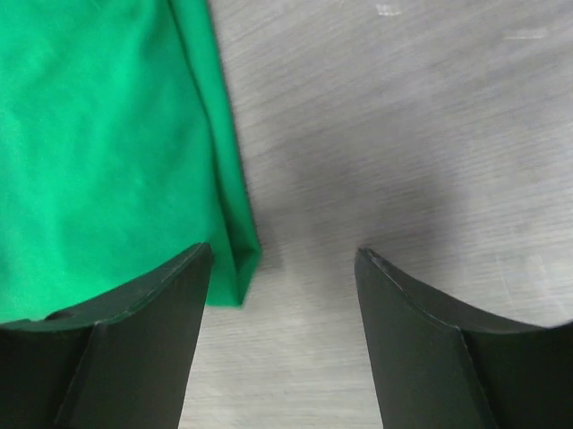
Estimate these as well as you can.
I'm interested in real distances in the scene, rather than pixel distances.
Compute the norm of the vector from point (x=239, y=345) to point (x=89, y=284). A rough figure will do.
~8 centimetres.
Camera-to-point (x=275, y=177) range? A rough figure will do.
~16 centimetres.
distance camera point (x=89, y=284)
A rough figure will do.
~17 centimetres.
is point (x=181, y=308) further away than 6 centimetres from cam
Yes.
